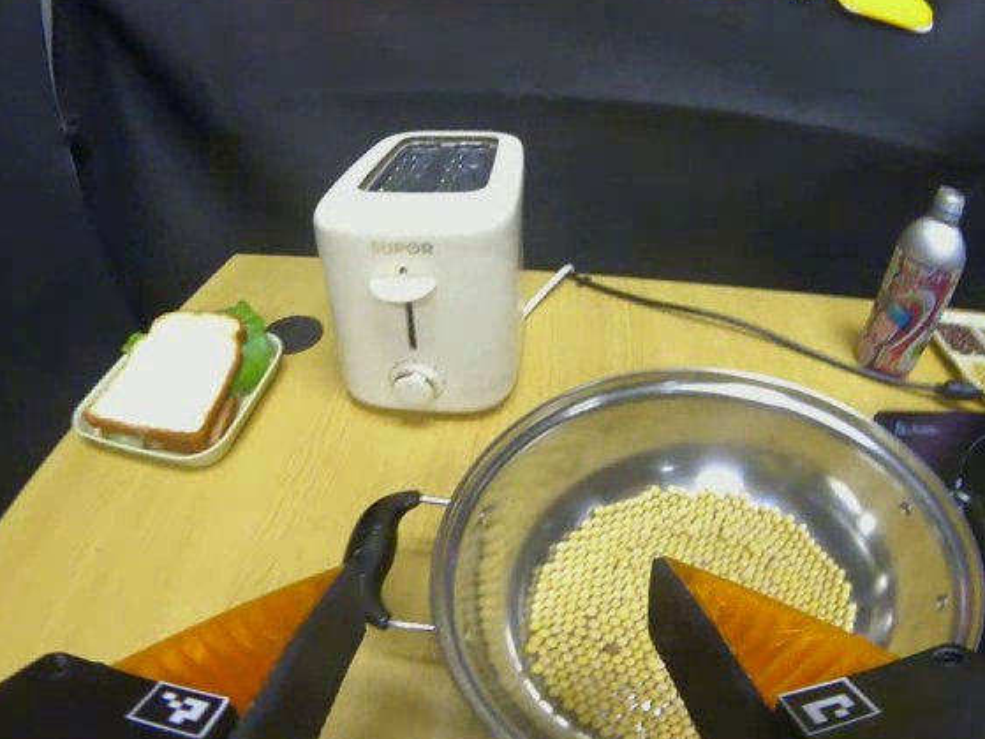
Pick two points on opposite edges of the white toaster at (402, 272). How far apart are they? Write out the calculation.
True size ≈ 11.3 cm
Endpoints: (325, 272), (518, 272)
Size in pixels = 518 − 325 = 193 px
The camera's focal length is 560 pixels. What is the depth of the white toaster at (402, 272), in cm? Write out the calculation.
Distance = focal length × true size / size in pixels = 560 × 11.3 / 193 = 32.8 cm
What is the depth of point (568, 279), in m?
0.529
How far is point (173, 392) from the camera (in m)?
0.329
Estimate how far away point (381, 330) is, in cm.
33.2
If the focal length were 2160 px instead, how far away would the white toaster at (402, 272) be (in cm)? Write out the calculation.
Distance = focal length × true size / size in pixels = 2160 × 11.3 / 193 = 126.5 cm
